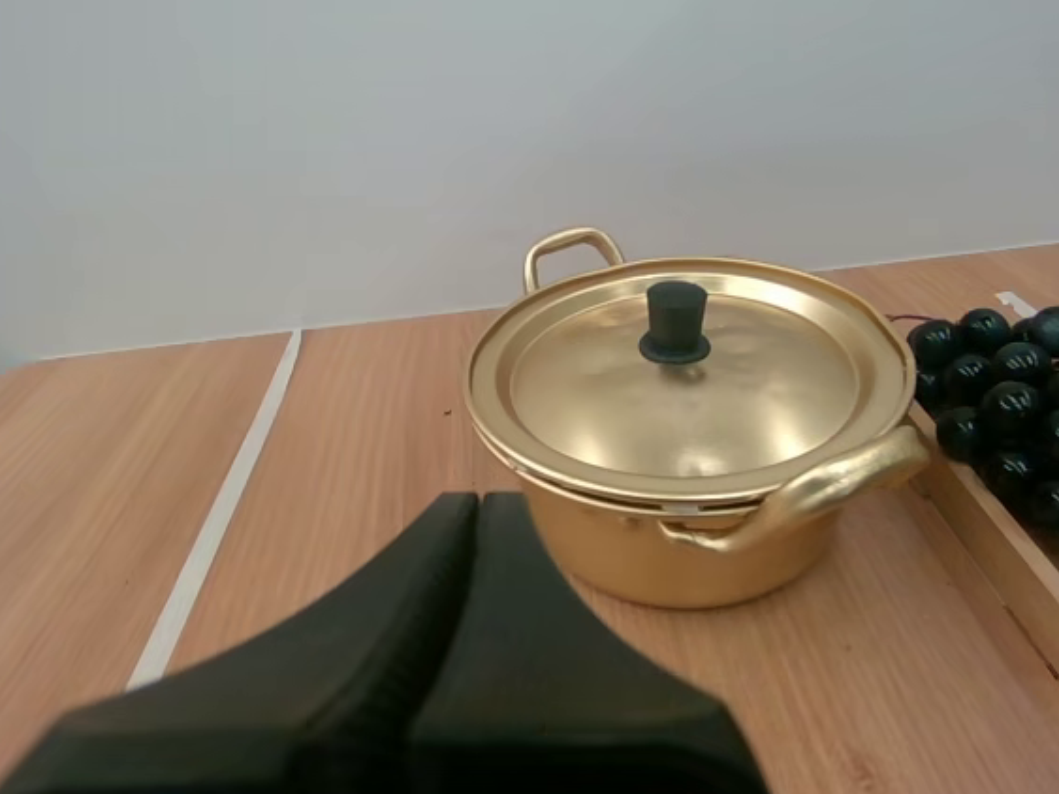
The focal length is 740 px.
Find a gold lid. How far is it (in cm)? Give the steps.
Pixel: (804, 377)
Edge pixels: (480, 340), (897, 423)
Apparent size = √((897 - 480)² + (423 - 340)²) = 425 px
Actual size ≈ 16.6 cm
Distance = focal length · actual size / apparent size = 740 · 16.6 / 425 = 28.9 cm
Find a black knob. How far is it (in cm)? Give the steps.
Pixel: (674, 339)
Edge pixels: (675, 281), (675, 364)
Apparent size = 364 - 281 = 83 px
Actual size ≈ 3.2 cm
Distance = focal length · actual size / apparent size = 740 · 3.2 / 83 = 28.5 cm
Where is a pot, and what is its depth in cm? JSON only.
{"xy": [687, 414], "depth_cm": 25.5}
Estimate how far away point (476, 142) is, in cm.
44.1
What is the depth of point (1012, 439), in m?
0.270
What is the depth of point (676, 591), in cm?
26.1
